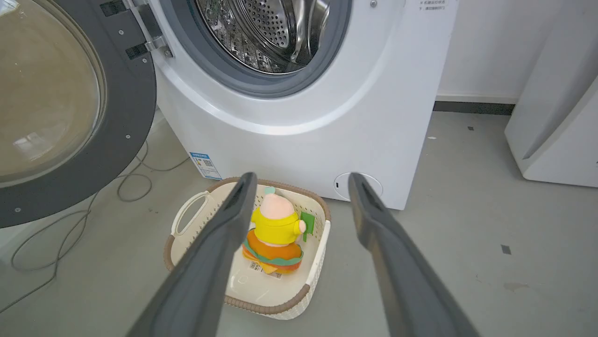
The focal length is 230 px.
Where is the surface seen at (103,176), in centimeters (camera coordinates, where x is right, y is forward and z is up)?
(-38.3, 44.4, -2.0)

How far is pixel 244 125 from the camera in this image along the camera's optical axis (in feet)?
1.744

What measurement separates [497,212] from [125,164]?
2.802ft

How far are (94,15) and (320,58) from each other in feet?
1.218

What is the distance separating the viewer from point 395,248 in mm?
73

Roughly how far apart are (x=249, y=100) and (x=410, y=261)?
1.564ft

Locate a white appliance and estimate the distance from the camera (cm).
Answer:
(556, 117), 48.4 cm

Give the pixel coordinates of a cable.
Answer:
(70, 225)

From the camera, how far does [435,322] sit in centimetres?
5.4

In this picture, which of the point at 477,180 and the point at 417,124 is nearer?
the point at 417,124

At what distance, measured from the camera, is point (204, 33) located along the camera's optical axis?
1.563ft

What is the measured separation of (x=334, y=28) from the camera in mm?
345

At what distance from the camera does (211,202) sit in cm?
53.5

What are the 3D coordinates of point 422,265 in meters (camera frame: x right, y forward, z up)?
(0.037, 0.067, -0.029)

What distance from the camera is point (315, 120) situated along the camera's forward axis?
0.467m

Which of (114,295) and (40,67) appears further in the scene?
(114,295)

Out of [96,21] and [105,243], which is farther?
[105,243]

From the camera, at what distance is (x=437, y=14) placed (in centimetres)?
27.8

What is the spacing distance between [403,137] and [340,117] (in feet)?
0.392
